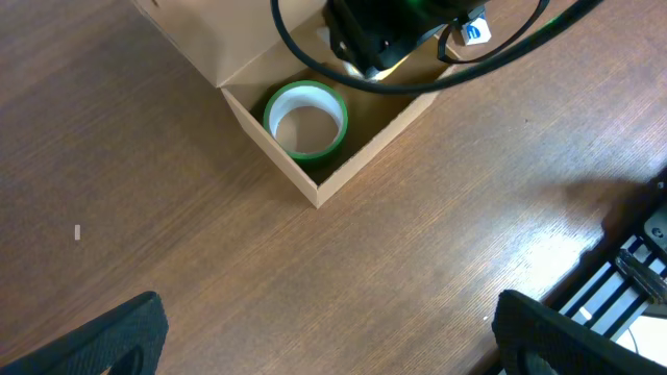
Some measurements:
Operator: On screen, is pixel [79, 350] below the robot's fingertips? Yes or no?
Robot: yes
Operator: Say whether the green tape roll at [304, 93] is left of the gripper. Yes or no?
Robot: yes
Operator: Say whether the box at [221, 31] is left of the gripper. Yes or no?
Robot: yes
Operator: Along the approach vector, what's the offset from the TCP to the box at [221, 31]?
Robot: 29.5 cm
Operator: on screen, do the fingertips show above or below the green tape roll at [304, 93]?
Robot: below
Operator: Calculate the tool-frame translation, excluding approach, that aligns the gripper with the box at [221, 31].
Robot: left: 11.2 cm, up: 6.5 cm
